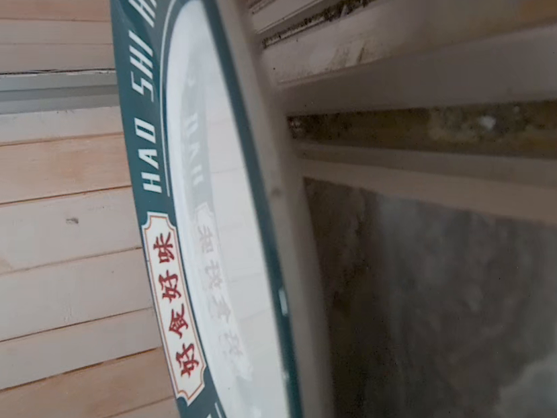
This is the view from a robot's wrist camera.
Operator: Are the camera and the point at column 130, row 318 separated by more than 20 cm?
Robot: Yes
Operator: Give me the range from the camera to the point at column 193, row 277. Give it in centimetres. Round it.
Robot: About 20 cm
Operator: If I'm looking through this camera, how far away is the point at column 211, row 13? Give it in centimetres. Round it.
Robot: About 7 cm
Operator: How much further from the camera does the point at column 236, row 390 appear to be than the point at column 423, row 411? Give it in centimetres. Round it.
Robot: About 10 cm
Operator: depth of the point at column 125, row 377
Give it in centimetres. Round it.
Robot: About 56 cm
